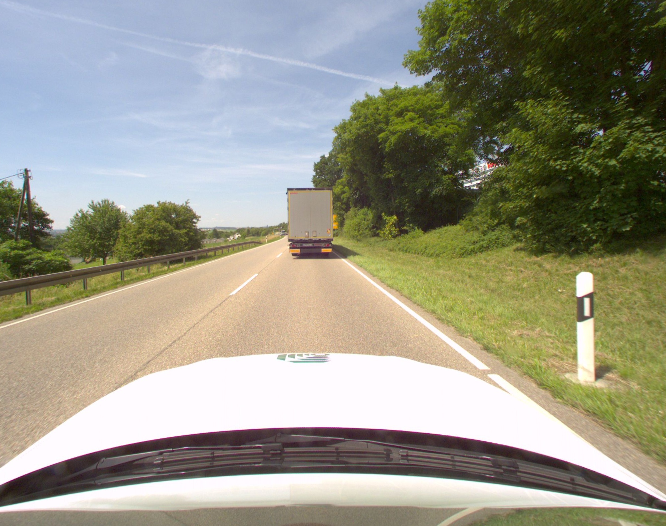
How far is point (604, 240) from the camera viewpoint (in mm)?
10986

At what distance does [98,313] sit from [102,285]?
4.88 metres

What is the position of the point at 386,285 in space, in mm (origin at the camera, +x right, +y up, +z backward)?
(1458, -590, -9463)

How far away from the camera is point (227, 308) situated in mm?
6448

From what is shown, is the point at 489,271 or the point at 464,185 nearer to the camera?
the point at 489,271

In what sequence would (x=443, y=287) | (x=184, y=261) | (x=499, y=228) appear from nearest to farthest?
(x=443, y=287)
(x=499, y=228)
(x=184, y=261)

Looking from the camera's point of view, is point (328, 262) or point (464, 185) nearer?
point (328, 262)

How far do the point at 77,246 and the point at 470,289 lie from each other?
38.8 metres

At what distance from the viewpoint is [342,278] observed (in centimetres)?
1074

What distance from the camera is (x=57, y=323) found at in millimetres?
5744

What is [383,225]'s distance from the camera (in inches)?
1235

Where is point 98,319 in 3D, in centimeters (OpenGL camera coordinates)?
(-445, -107, -584)

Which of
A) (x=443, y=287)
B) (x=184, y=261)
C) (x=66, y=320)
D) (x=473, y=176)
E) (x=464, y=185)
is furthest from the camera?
(x=473, y=176)

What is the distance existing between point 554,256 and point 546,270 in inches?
61.9

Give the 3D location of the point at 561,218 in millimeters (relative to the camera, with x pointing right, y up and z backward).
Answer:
(7642, 1555, -11751)

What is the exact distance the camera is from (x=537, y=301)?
7.61 meters

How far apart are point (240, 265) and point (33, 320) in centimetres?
973

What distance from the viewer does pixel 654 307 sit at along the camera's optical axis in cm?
684

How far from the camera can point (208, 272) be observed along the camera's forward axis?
1310 centimetres

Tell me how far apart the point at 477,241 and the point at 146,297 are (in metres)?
14.3

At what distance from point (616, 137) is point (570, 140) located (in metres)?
1.25

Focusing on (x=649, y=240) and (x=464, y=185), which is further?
(x=464, y=185)

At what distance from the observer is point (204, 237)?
76.4 feet
